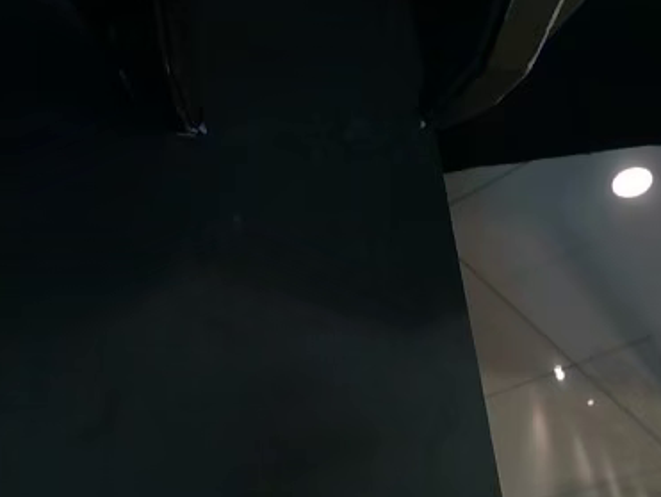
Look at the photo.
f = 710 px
(1) what is distance of the spot at (312, 376) to the camera
(in cm)
Solution: 10.7
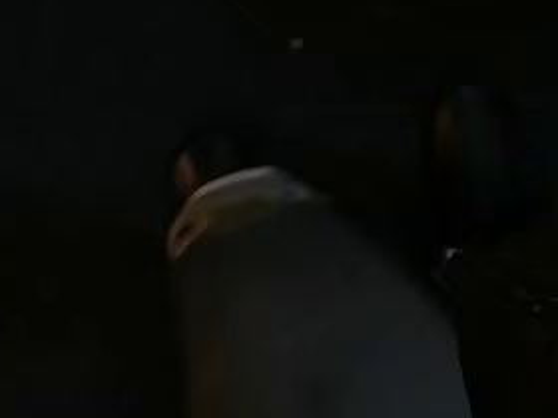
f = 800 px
(2) what is distance of the spot at (291, 122) to the camera
(in cm)
Solution: 62.3
